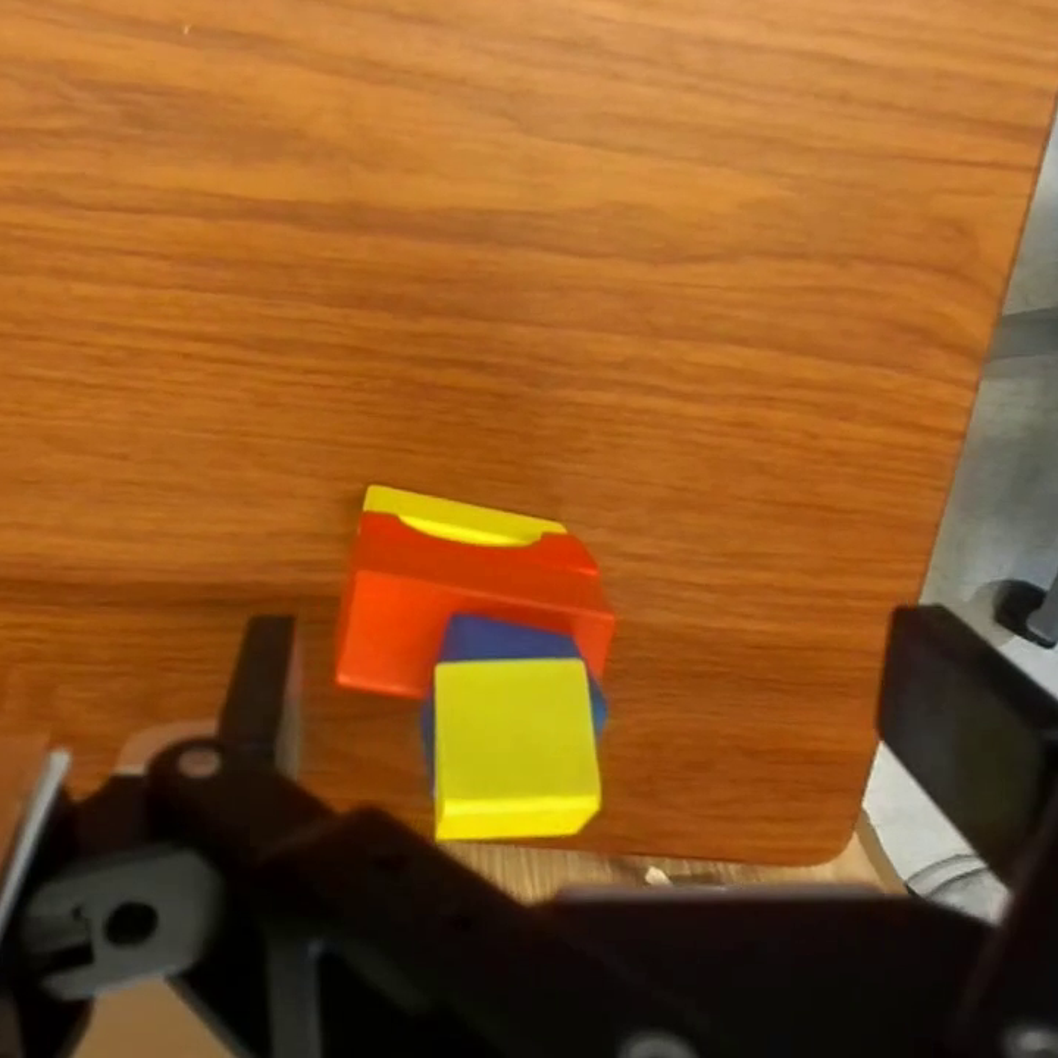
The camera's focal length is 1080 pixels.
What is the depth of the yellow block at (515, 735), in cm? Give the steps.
True size ≈ 3.7 cm
Opposite edges: (514, 660), (518, 836)
Size in pixels = √((518 - 514)² + (836 - 660)²) = 176 px
Distance = focal length · true size / size in pixels = 1080 · 3.7 / 176 = 22.7 cm
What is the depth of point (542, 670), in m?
0.234
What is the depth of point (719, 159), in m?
0.304
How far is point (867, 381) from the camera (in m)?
0.326
